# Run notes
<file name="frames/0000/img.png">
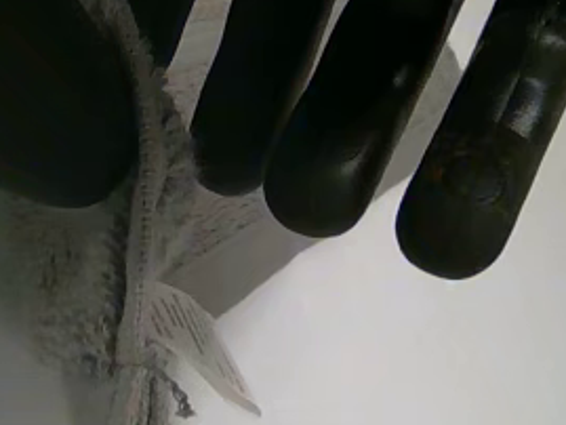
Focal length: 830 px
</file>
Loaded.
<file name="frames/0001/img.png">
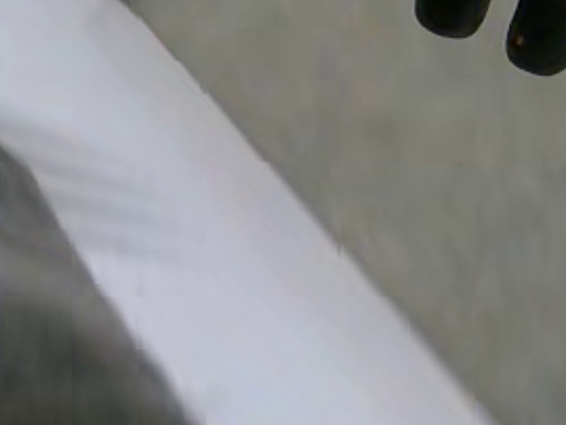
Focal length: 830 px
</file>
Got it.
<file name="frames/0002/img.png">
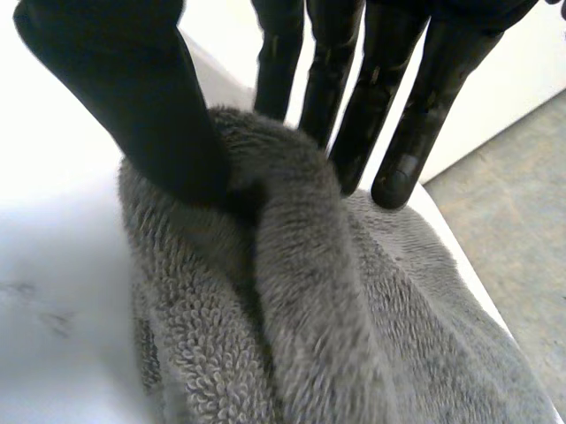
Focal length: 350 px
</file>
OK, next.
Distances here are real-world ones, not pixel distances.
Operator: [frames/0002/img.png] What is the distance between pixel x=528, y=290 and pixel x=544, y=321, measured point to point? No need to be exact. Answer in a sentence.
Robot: Going straight from pixel x=528, y=290 to pixel x=544, y=321 covers 5cm.
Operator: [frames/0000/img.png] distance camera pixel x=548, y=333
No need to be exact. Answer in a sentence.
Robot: The depth of pixel x=548, y=333 is 41cm.
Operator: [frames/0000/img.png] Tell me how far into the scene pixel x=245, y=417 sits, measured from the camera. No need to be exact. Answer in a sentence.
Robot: Pixel x=245, y=417 appears at a camera distance of 22cm.
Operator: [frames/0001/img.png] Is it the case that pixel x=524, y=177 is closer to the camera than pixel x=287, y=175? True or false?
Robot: True
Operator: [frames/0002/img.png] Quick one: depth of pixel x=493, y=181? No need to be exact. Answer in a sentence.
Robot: The range from the camera to pixel x=493, y=181 is 73cm.
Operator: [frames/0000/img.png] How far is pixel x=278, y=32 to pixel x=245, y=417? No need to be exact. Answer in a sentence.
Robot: Between pixel x=278, y=32 and pixel x=245, y=417, the distance is 11cm.
